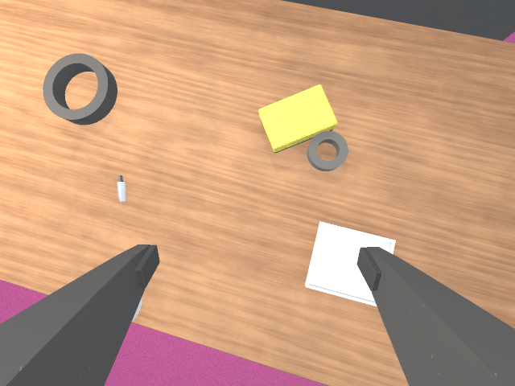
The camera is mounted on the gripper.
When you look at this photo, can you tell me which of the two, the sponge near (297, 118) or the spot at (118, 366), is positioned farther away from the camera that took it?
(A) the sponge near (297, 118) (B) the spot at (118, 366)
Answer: (B)
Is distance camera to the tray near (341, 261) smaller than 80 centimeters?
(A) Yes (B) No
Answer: (A)
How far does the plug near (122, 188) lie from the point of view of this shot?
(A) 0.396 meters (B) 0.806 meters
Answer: (A)
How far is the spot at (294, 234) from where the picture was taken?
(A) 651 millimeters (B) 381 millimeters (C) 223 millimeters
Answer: (B)
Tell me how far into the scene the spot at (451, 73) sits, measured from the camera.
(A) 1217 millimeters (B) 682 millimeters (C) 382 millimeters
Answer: (C)
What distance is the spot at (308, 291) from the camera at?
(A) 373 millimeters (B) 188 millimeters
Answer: (A)
